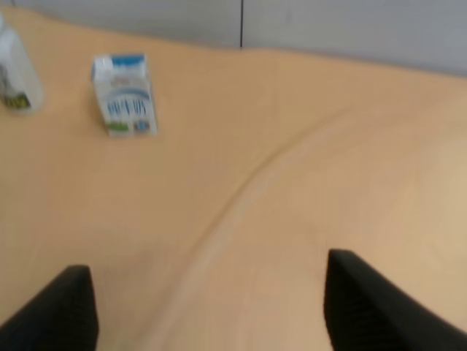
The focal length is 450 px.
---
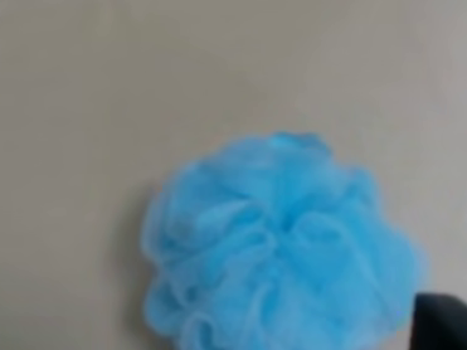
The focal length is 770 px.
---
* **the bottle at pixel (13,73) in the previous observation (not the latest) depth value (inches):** 21.8
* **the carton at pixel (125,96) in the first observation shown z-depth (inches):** 20.9
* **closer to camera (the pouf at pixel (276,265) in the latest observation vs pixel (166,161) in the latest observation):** pouf at pixel (276,265) in the latest observation
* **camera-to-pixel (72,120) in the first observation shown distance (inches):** 23.8
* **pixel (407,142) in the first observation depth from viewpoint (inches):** 23.4
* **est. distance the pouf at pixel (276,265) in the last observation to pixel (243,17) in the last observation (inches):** 9.6
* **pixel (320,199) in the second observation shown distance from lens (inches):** 14.3
